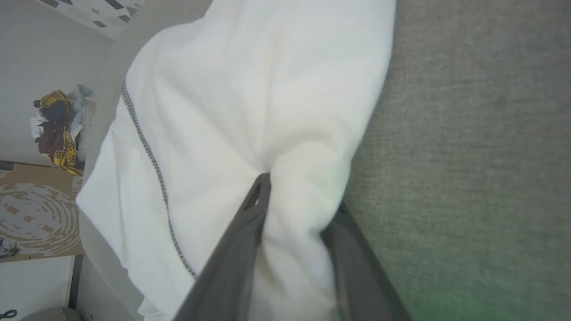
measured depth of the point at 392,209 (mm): 81
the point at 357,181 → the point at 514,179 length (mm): 47
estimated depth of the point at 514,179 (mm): 63
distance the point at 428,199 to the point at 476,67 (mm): 47
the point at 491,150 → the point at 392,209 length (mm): 36
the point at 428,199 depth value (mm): 75
